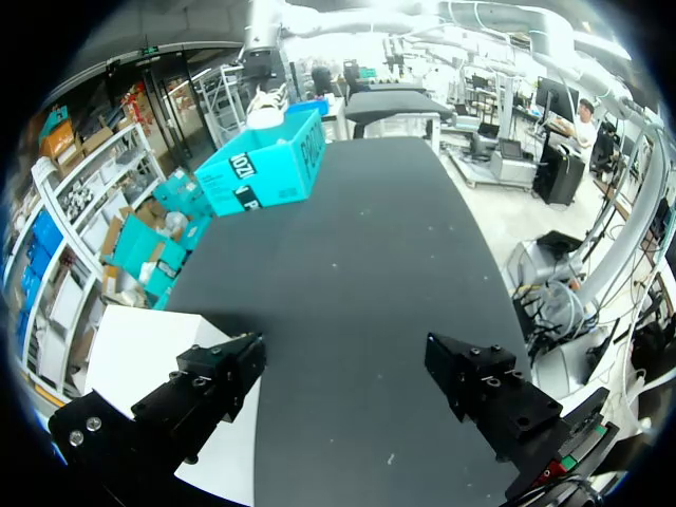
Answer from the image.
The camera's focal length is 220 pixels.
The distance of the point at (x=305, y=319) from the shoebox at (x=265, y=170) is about 35.1 cm.
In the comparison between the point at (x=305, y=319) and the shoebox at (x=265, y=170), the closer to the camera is the point at (x=305, y=319).
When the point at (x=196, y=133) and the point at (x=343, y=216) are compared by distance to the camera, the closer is the point at (x=343, y=216).
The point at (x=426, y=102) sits 125.9 cm from the camera.
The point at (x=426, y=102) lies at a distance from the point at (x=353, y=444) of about 182.7 cm.
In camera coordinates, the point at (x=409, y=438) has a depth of 19.2 cm.
